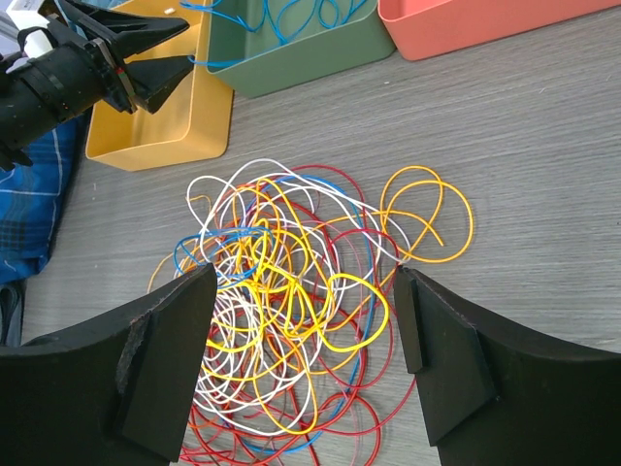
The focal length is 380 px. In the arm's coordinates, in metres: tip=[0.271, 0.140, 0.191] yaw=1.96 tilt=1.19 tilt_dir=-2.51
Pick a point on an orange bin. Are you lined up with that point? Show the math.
Orange bin: pixel (425, 28)
Spot straight below the gripper: (422, 303)
Error right in the picture ≈ 0.028 m
Error up in the picture ≈ 0.203 m
Picture right, in the arm's axes = (cos(yaw), sin(yaw)) = (cos(1.96), sin(1.96)) = (-0.379, 0.925)
Picture up, in the arm's axes = (-sin(yaw), cos(yaw)) = (-0.925, -0.379)
Move = error right × picture right + error up × picture up = 0.028 × (-0.379, 0.925) + 0.203 × (-0.925, -0.379) = (-0.198, -0.051) m
Target = tip + move = (0.271, 0.140) + (-0.198, -0.051) = (0.073, 0.089) m
Distance to move = √((-0.198)² + (-0.051)²) = 0.204 m
Lined up (within 0.02 m)? 0.204 ≥ 0.02, so no
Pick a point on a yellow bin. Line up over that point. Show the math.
Yellow bin: pixel (188, 130)
Spot straight below the gripper: (422, 303)
Error right in the picture ≈ -0.206 m
Error up in the picture ≈ 0.173 m
Picture right, in the arm's axes = (cos(yaw), sin(yaw)) = (cos(1.96), sin(1.96)) = (-0.379, 0.925)
Picture up, in the arm's axes = (-sin(yaw), cos(yaw)) = (-0.925, -0.379)
Move = error right × picture right + error up × picture up = -0.206 × (-0.379, 0.925) + 0.173 × (-0.925, -0.379) = (-0.082, -0.256) m
Target = tip + move = (0.271, 0.140) + (-0.082, -0.256) = (0.189, -0.116) m
Distance to move = √((-0.082)² + (-0.256)²) = 0.269 m
Already lined up (within 0.02 m)? 0.269 ≥ 0.02, so no
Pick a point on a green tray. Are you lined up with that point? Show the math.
Green tray: pixel (320, 52)
Spot straight below the gripper: (422, 303)
Error right in the picture ≈ -0.062 m
Error up in the picture ≈ 0.218 m
Picture right, in the arm's axes = (cos(yaw), sin(yaw)) = (cos(1.96), sin(1.96)) = (-0.379, 0.925)
Picture up, in the arm's axes = (-sin(yaw), cos(yaw)) = (-0.925, -0.379)
Move = error right × picture right + error up × picture up = -0.062 × (-0.379, 0.925) + 0.218 × (-0.925, -0.379) = (-0.178, -0.140) m
Target = tip + move = (0.271, 0.140) + (-0.178, -0.140) = (0.093, 0.000) m
Distance to move = √((-0.178)² + (-0.140)²) = 0.226 m
Lined up (within 0.02 m)? 0.226 ≥ 0.02, so no
